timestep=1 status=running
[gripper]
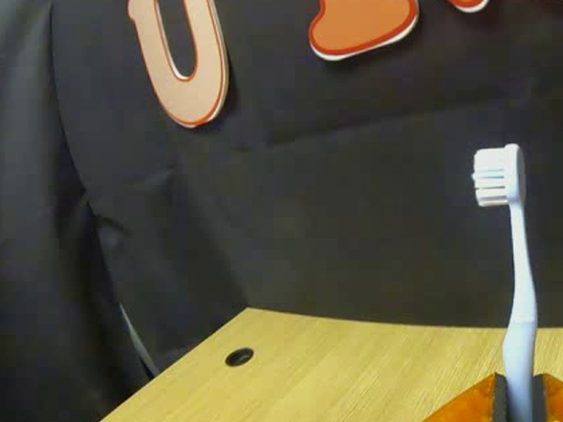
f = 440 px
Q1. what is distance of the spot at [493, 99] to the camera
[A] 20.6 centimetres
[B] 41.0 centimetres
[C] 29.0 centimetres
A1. C

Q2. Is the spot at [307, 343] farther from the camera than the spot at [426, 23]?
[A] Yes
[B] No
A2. A

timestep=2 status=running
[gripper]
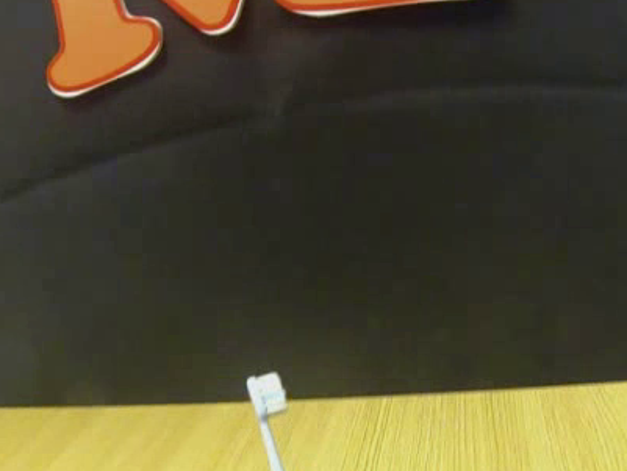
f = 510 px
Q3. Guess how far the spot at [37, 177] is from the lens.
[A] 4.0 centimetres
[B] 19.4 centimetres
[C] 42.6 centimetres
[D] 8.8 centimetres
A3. C

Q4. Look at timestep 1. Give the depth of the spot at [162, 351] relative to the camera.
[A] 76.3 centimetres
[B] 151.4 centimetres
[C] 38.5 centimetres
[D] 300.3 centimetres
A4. A

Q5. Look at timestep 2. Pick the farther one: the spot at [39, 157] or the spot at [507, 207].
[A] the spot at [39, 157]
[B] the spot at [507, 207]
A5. A

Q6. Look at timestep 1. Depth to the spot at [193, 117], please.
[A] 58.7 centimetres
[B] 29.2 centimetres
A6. A

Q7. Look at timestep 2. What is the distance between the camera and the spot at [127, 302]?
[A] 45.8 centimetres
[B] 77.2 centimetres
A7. A

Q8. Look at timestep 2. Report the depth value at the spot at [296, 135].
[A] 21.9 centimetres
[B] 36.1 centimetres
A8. B

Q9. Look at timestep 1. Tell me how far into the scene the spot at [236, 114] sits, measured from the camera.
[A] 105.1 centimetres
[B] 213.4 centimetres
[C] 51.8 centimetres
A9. C

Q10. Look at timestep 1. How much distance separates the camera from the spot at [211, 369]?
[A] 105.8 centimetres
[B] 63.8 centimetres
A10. B

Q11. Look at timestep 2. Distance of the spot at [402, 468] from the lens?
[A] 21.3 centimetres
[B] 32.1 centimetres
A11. B

